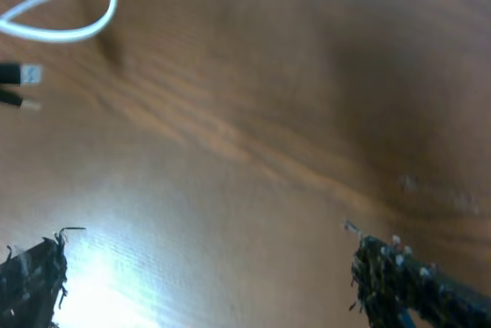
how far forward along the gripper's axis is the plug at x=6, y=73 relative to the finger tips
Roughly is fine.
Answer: 235 millimetres
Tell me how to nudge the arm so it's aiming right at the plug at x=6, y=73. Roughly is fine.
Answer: left 201 millimetres; up 30 millimetres
